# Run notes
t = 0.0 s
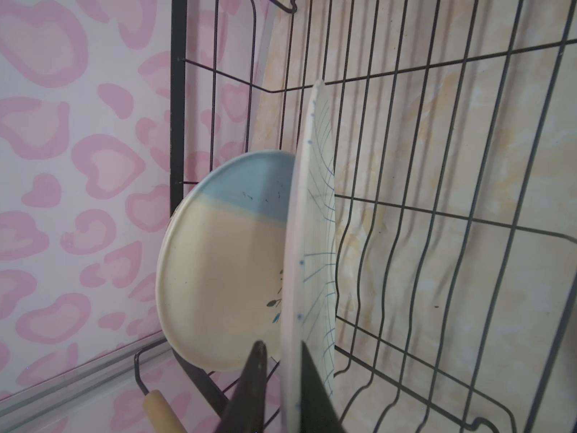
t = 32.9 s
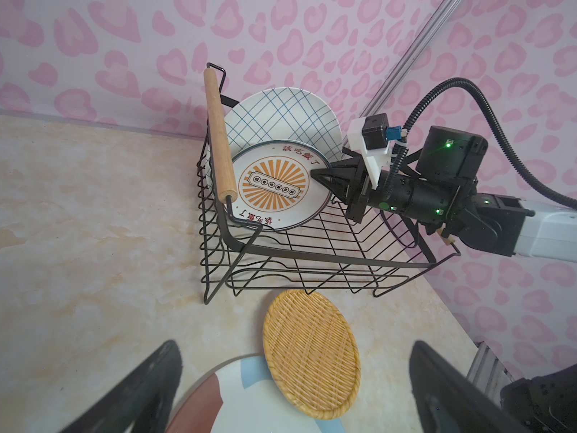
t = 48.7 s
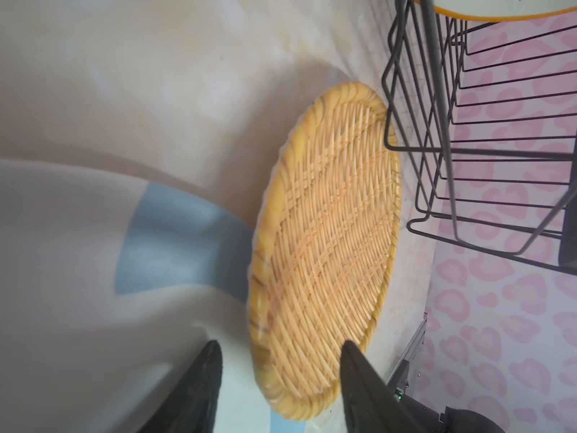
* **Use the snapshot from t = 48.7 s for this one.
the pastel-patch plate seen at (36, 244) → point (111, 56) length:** 47 millimeters.
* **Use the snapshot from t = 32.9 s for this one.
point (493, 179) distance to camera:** 644 millimeters.
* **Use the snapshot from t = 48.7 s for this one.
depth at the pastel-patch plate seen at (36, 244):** 53 millimeters.
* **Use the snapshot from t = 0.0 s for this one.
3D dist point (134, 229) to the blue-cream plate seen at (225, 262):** 204 millimeters.
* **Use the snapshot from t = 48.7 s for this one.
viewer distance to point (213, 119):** 86 millimeters.
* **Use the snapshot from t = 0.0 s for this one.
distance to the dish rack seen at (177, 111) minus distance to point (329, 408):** 178 millimeters.
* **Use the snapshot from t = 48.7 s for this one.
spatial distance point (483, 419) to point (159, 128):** 471 millimeters.
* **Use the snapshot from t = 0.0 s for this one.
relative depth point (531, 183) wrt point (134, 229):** -138 millimeters.
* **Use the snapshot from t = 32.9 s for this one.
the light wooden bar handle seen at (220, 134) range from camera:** 267 millimeters.
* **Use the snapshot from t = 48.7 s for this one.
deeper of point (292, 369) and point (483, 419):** Point (483, 419).
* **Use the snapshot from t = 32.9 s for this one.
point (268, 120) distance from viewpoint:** 379 millimeters.
